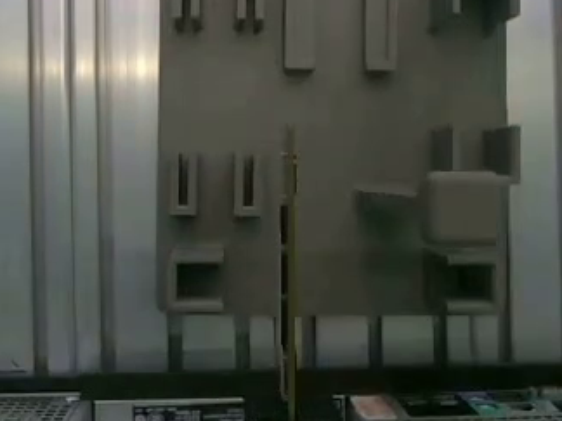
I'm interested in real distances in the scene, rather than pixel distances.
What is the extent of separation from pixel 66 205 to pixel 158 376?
113mm

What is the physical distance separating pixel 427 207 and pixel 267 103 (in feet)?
0.505

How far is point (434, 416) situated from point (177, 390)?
0.141 m

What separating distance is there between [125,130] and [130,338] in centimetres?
12.3

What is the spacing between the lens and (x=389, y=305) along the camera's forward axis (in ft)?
1.361

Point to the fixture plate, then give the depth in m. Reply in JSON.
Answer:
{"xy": [335, 80], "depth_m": 0.404}

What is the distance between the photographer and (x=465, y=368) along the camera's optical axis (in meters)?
0.411

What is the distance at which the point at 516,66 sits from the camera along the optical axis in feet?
1.383

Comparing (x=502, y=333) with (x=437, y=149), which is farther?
(x=502, y=333)

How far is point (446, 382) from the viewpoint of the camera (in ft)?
1.340

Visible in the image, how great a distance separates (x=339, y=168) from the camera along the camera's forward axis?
0.407m

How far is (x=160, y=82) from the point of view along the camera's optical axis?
1.301 feet

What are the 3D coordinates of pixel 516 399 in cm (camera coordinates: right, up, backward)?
(12.9, -10.4, -39.3)

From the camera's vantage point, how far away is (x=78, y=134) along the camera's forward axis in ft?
1.311

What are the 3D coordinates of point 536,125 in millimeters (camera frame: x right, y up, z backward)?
(156, 52, -424)

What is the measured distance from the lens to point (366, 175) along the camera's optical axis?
1.340 feet

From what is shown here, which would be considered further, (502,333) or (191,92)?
(502,333)

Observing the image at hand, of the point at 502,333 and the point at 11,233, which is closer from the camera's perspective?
the point at 11,233
